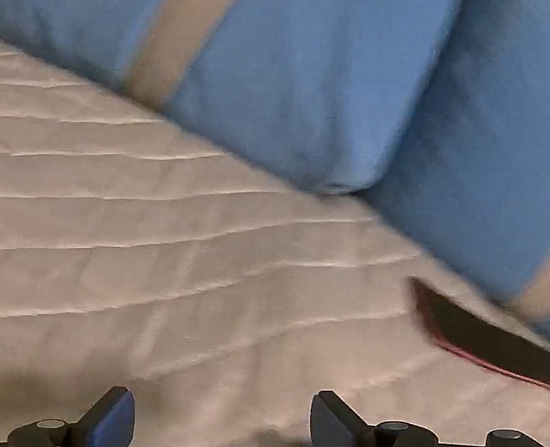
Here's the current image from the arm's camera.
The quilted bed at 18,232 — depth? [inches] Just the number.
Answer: 9.2
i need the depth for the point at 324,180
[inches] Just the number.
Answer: 16.2
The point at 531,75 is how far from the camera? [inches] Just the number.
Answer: 15.4
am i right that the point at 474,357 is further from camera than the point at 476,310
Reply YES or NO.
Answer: NO
